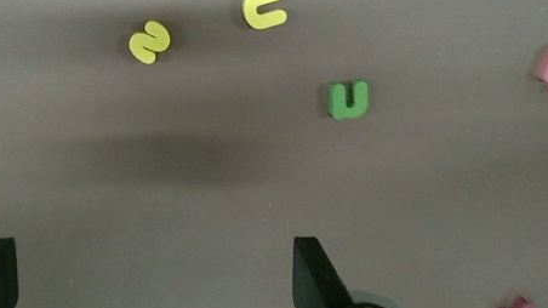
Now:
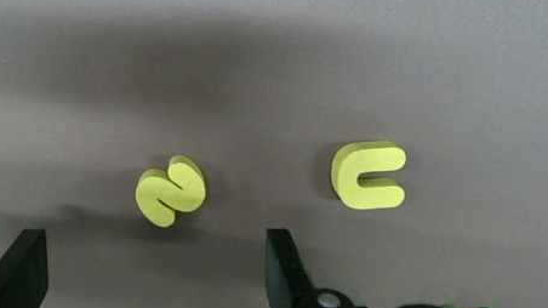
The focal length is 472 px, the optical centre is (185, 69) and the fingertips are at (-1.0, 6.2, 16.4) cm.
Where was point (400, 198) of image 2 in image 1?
[284, 16]
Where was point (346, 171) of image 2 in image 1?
[248, 6]
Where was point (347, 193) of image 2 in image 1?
[252, 20]
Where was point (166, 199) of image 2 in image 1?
[148, 45]
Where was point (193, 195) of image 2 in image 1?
[163, 41]
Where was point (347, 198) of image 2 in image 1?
[253, 23]
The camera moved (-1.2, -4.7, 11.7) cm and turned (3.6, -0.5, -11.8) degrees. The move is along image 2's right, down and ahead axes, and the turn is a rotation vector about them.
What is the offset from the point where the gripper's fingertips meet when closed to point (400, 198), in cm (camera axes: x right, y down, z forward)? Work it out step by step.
In image 1: (284, 16)
Lens distortion: small
Without the rotation = (284, 16) rotated by (-3.6, 0.5, 11.8) degrees = (294, 67)
Parallax in y = 67 − 198 = -131 px
Pixels from centre = 67 − 69 = -2 px
Depth = (focal length × move down − pixels from centre × move ahead) / parallax = (472 × (-4.7) − (-2) × 11.7) / (-131) = (-2218.4 − (-23.4)) / (-131) = -2195 / (-131) = 16.8 cm
Right of the camera = (x − centre x) × depth / focal length = (400 − 185) × 16.8 / 472 = 7.7 cm
Down from the camera = (y − centre y) × depth / focal length = (198 − 69) × 16.8 / 472 = 4.6 cm
From the fingertips = (right, down, depth) − fingertips = (7.7, 4.6, 16.8) − (-1.0, 6.2, 16.4) = (8.7, -1.6, 0.4) cm
If I closed now, would that point be between the fingertips? no
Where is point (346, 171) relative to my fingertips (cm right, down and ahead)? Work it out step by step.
In image 1: (248, 6)
Lens distortion: small
Without the rotation = (248, 6) rotated by (-3.6, 0.5, 11.8) degrees = (260, 50)
Parallax in y = 50 − 171 = -121 px
Pixels from centre = 50 − 69 = -19 px
Depth = (focal length × move down − pixels from centre × move ahead) / parallax = (472 × (-4.7) − (-19) × 11.7) / (-121) = (-2218.4 − (-222.3)) / (-121) = -1996.1 / (-121) = 16.5 cm
Right of the camera = (x − centre x) × depth / focal length = (346 − 185) × 16.5 / 472 = 5.6 cm
Down from the camera = (y − centre y) × depth / focal length = (171 − 69) × 16.5 / 472 = 3.6 cm
From the fingertips = (right, down, depth) − fingertips = (5.6, 3.6, 16.5) − (-1.0, 6.2, 16.4) = (6.6, -2.6, 0.1) cm
If I closed now, would that point be between the fingertips? no
